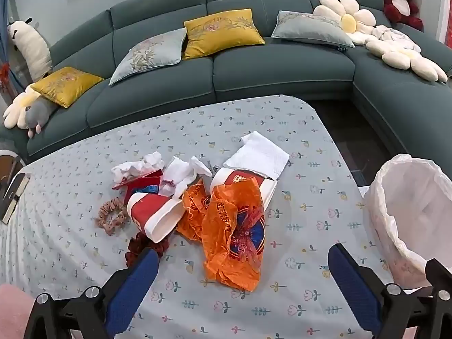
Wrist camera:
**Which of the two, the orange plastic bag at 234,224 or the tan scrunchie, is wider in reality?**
orange plastic bag

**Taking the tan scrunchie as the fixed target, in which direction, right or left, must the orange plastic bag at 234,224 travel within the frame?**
left

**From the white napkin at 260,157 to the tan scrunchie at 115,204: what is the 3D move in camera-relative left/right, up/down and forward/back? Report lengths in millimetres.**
281 left; 89 down; 25 back

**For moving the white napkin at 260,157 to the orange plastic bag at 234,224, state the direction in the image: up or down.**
down

